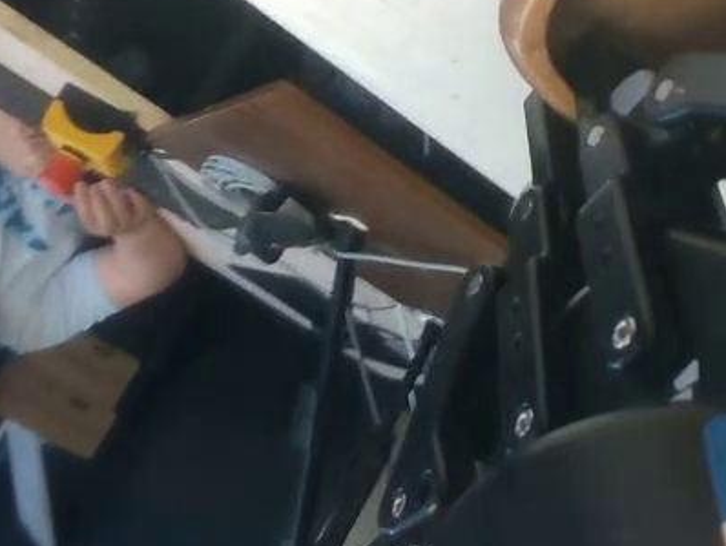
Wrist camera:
The camera is separated from the spot at pixel (272, 435) by 2.5 m.
The distance separating the spot at pixel (17, 134) and the spot at pixel (214, 543) is roughly 1.4 m.
The spot at pixel (8, 322) appears at a camera distance of 1.7 m.
From where the picture was taken, the spot at pixel (172, 444) is about 2.8 m away.
